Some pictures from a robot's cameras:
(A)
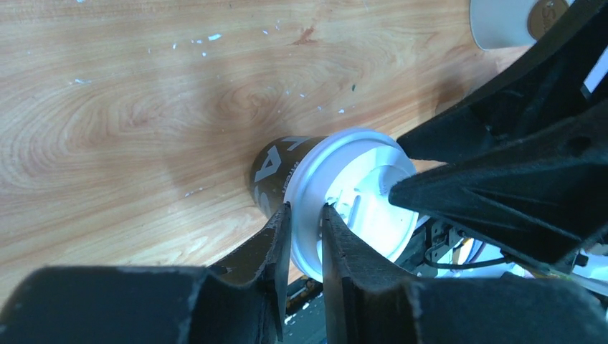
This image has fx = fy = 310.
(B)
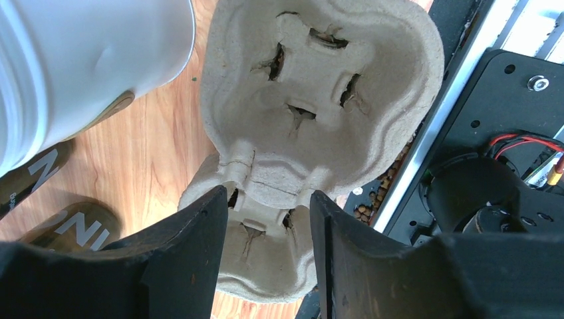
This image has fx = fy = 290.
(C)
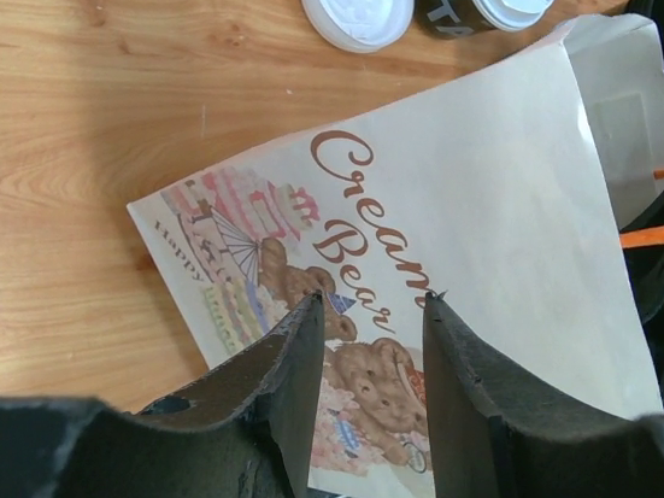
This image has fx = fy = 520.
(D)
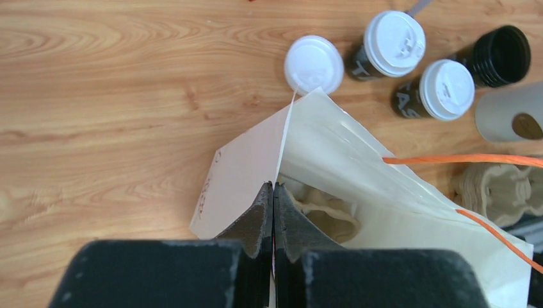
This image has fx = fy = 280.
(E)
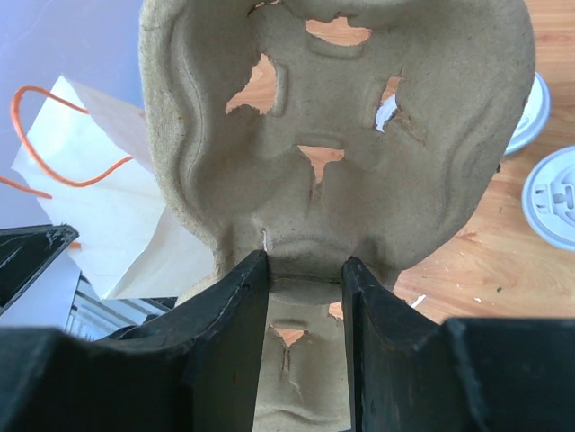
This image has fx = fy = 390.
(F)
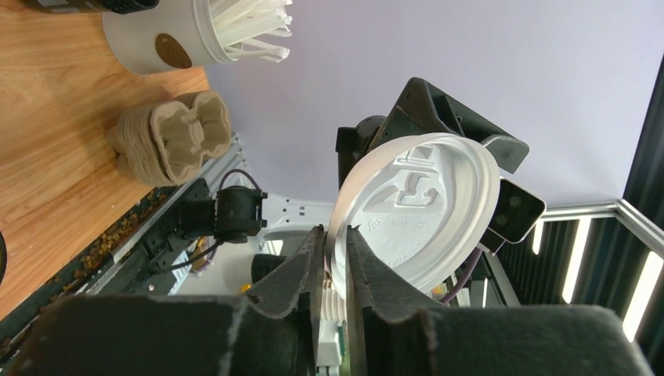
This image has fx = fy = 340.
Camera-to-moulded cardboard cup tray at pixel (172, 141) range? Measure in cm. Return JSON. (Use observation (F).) {"result_cm": 49.0}
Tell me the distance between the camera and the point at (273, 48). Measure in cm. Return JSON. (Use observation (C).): {"result_cm": 39.6}
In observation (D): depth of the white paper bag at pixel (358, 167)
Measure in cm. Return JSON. {"result_cm": 20.0}
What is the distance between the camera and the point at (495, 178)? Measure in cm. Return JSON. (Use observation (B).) {"result_cm": 18.1}
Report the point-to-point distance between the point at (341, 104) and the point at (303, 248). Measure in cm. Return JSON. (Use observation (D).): {"result_cm": 42.1}
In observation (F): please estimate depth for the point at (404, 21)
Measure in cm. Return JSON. {"result_cm": 67.6}
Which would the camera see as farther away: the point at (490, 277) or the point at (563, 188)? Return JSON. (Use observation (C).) {"result": "point at (490, 277)"}
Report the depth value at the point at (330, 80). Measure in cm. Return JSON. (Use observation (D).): {"result_cm": 42.8}
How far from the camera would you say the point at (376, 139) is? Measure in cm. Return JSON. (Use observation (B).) {"result_cm": 14.4}
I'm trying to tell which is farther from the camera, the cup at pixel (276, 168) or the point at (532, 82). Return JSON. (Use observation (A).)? {"result": "cup at pixel (276, 168)"}
